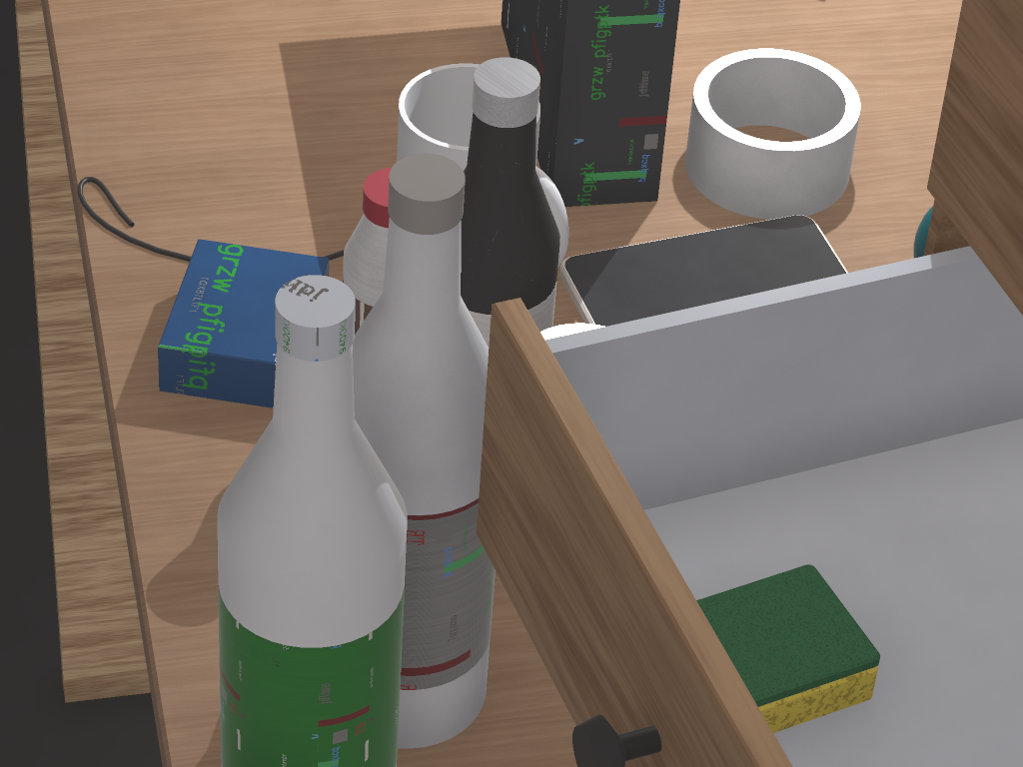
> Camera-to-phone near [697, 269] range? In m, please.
1.61
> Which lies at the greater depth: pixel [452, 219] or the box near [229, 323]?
box near [229, 323]
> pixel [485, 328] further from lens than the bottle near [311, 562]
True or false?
true
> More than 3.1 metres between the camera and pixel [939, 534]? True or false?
false
